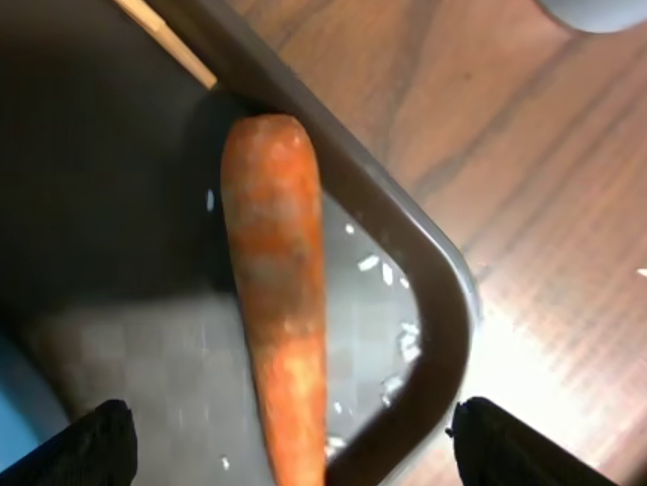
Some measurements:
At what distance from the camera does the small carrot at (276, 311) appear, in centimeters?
13.1 centimeters
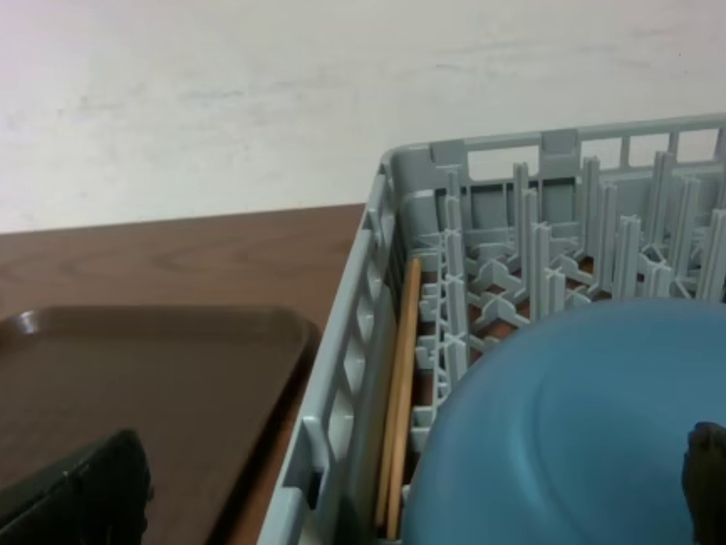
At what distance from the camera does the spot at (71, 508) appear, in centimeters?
7.9 centimeters
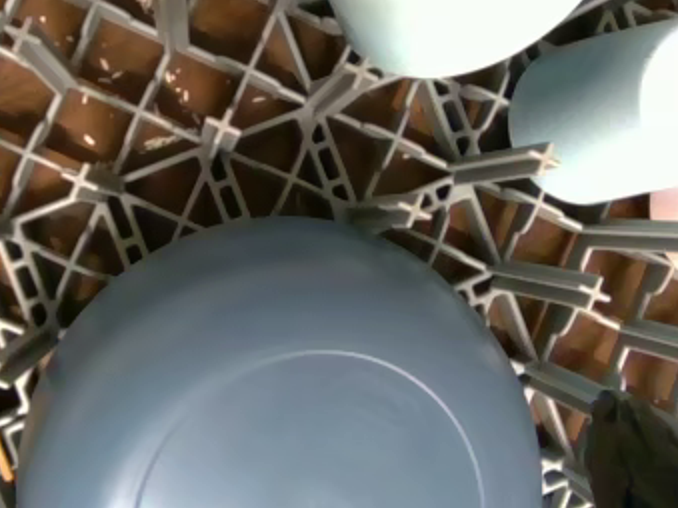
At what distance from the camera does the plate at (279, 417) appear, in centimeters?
20.8 centimeters
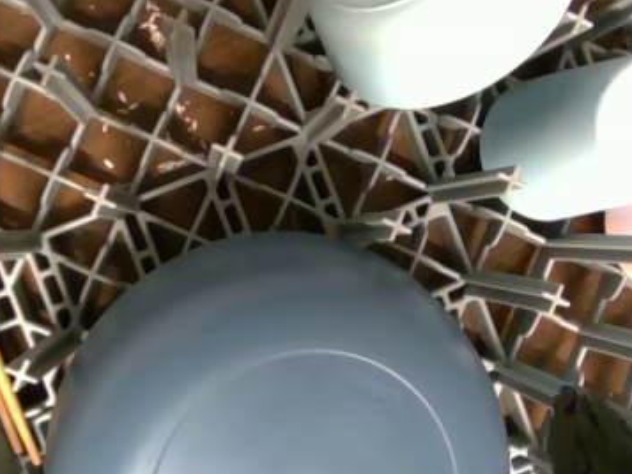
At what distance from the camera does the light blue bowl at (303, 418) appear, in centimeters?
20.8 centimeters
